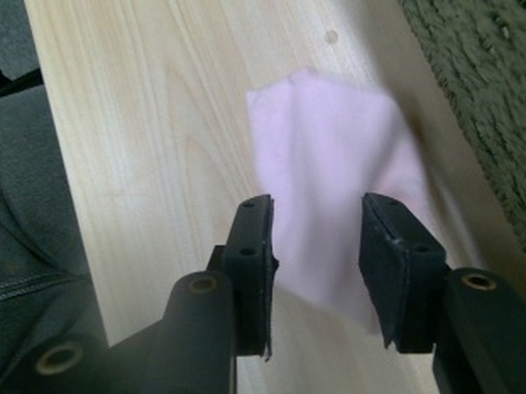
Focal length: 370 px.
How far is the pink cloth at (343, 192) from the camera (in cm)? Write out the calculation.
Actual size ~ 11.2 cm
Edges: (323, 75), (368, 328)
Apparent size = sqrt((368 - 323)**2 + (328 - 75)**2) = 257 px
Distance from the camera = focal length * actual size / apparent size = 370 * 11.2 / 257 = 16.1 cm
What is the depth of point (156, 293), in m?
0.17
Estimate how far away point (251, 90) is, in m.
0.17
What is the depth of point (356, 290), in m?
0.15
